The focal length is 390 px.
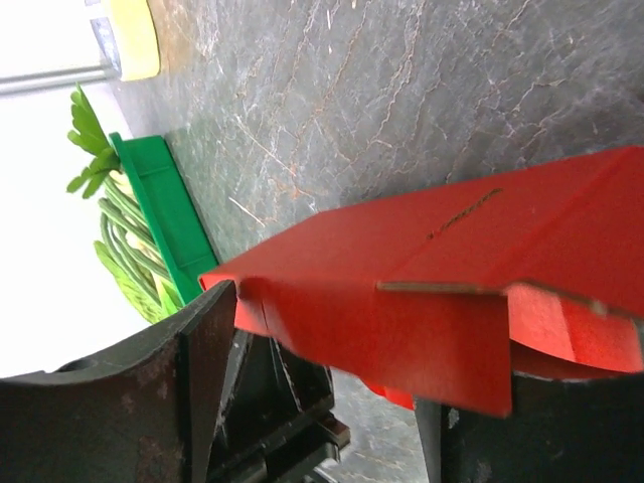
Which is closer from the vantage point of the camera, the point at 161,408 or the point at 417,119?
the point at 161,408

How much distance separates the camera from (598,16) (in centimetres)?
10.3

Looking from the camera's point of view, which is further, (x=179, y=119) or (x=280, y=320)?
(x=179, y=119)

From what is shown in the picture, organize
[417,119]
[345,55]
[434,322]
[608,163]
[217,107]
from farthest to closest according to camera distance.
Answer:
[217,107]
[345,55]
[417,119]
[608,163]
[434,322]

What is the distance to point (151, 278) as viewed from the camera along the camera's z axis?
54.7 centimetres

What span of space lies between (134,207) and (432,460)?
1.524 ft

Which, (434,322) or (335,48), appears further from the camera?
(335,48)

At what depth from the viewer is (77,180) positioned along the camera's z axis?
1.312ft

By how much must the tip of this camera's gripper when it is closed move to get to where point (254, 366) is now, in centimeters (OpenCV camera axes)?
(-3.0, 4.2, 4.1)

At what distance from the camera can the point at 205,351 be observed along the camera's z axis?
0.365 feet

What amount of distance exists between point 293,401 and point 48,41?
726 millimetres

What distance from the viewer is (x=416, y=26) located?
148 millimetres

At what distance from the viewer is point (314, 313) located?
0.363ft

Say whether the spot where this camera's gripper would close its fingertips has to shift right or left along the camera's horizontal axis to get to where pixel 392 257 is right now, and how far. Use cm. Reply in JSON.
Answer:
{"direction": "right", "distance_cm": 2.1}

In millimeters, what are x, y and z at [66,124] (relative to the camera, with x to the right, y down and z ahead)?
(-458, -213, 703)

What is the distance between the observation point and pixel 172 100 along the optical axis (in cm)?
42.5

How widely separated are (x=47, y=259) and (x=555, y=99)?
762 millimetres

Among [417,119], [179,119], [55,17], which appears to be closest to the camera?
[417,119]

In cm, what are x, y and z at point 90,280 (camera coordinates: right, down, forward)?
(-40.1, 6.7, 68.0)

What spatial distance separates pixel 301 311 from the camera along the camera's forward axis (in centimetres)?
11.7

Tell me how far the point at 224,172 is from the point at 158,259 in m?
0.193

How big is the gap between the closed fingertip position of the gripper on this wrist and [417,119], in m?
0.083

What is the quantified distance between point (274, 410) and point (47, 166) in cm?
69.5

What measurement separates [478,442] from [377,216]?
3.75 inches

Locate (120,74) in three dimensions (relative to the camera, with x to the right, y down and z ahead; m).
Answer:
(-0.218, -0.182, 0.424)

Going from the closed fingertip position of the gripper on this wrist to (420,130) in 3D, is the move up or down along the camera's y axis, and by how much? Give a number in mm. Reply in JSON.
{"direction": "up", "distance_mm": 65}

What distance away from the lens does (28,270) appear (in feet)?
2.112
